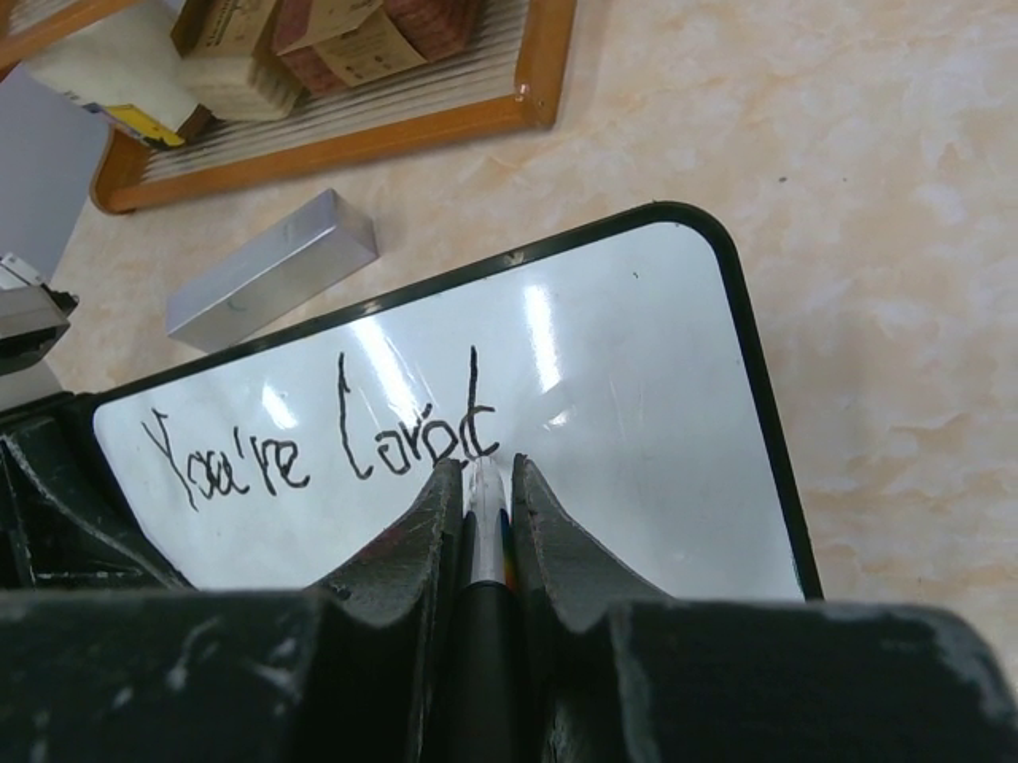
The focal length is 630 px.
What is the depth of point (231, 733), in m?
0.033
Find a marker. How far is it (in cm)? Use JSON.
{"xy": [479, 668], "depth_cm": 7.9}
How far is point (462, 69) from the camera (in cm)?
44.7
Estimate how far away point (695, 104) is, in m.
0.357
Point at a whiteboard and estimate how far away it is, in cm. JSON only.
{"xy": [581, 350], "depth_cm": 19.4}
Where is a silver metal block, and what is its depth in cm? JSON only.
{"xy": [323, 242], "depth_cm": 41.6}
